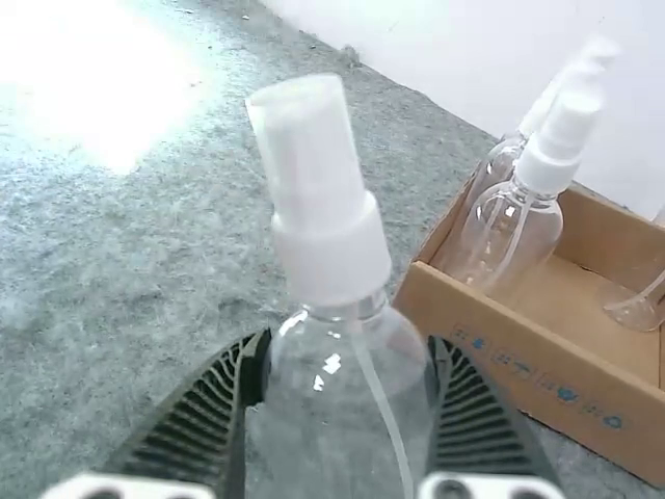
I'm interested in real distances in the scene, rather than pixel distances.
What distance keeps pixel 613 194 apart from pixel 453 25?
23.7 centimetres

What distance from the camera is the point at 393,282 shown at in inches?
12.27

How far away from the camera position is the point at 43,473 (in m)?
0.189

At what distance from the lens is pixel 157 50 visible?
0.495 metres

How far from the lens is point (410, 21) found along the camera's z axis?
52.5 cm

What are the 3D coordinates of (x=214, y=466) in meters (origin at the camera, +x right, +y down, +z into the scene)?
(-0.022, 0.037, 0.082)

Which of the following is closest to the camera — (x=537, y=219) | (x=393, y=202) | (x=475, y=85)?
(x=537, y=219)

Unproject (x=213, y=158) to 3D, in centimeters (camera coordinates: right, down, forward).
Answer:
(-10.0, -7.1, 36.5)

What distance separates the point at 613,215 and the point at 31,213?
14.89 inches

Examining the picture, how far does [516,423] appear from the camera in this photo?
90 millimetres

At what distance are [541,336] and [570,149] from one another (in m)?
0.084

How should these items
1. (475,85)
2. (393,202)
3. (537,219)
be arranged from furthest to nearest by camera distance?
(475,85), (393,202), (537,219)

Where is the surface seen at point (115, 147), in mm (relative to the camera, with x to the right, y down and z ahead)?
(-167, -76, 348)

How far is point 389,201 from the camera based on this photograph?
0.378 m

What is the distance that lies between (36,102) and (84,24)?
0.184 metres

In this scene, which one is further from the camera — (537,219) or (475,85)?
(475,85)

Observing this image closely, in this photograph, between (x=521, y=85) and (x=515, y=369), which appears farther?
(x=521, y=85)

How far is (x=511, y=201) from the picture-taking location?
0.215 m

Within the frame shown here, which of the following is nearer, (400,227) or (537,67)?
(400,227)

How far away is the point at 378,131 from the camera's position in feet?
1.523

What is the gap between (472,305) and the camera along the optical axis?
0.228 meters

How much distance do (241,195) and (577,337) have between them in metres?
0.248

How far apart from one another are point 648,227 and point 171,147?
348mm
